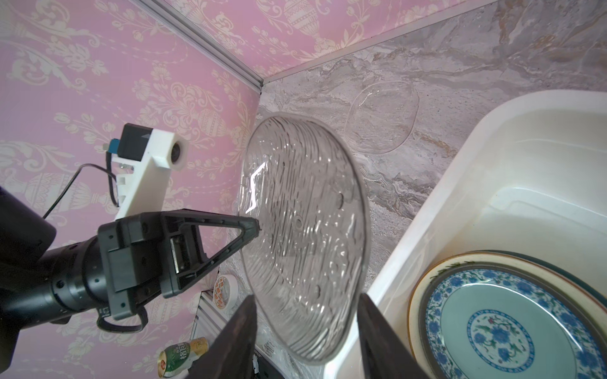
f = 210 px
- Along the gripper's pointing direction, would the white plastic bin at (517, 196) lie beyond a 44 cm advance?
- no
- sideways move needed to align with the white plastic bin? Tell me briefly.
- About 28.5 cm right.
